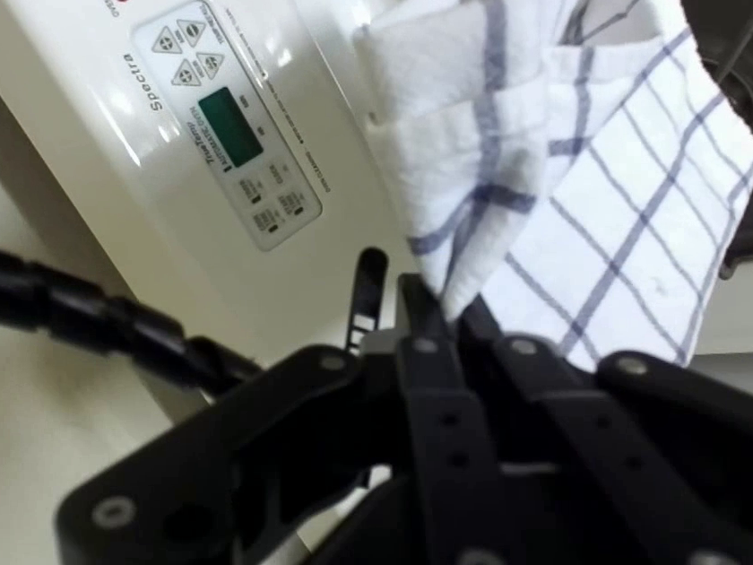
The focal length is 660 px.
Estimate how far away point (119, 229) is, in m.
0.38
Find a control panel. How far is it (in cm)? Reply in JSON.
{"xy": [239, 124], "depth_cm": 39.3}
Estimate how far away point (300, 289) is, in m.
0.41
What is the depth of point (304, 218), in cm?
41.4
